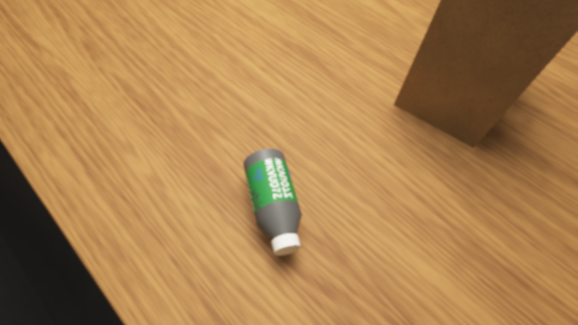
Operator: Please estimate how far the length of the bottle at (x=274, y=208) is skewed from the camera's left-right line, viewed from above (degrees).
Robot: 75
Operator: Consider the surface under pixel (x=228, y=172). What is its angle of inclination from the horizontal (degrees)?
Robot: 0
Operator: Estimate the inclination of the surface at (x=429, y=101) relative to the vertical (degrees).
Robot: 0
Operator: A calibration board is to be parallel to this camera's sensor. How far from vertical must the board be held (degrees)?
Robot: 57
